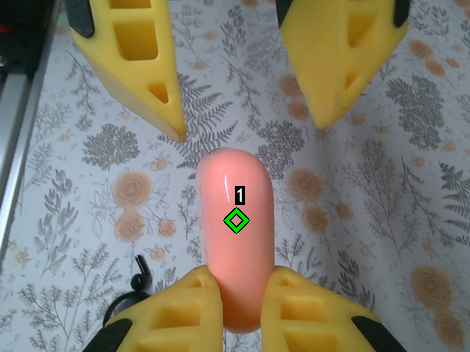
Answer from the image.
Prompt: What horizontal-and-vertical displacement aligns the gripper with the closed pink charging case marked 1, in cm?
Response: I'd say 0.2 cm left and 2.8 cm up.

